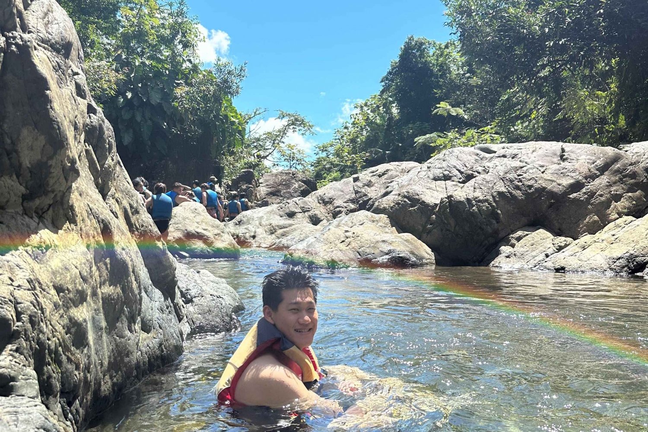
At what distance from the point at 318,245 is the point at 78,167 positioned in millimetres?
11130

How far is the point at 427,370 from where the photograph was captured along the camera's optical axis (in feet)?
15.5

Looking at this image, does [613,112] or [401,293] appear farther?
[613,112]

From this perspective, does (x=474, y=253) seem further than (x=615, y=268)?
Yes

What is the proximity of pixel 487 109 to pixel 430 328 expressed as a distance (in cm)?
2811

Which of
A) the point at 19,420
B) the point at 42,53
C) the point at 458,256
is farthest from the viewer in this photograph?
the point at 458,256

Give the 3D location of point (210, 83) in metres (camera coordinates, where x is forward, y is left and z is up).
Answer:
(28.50, 5.91, 6.87)

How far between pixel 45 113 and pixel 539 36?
21.3 m

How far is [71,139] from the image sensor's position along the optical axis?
3.30 m

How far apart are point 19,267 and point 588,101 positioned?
22729 millimetres

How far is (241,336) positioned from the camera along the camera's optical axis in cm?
624

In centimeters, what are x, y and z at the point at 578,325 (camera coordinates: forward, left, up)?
(628, -291, -125)

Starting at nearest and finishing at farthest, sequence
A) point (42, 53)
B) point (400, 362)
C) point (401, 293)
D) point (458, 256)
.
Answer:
point (42, 53), point (400, 362), point (401, 293), point (458, 256)

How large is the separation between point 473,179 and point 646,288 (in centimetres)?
713

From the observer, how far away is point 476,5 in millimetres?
26234

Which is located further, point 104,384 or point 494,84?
point 494,84

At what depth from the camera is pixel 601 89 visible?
2258cm

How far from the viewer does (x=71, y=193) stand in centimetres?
341

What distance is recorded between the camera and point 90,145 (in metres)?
4.10

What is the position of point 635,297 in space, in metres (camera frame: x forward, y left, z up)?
(7.85, -4.45, -1.16)

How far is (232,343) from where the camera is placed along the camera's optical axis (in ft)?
19.2

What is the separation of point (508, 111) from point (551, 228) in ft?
44.7

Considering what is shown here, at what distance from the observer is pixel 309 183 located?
3156 centimetres
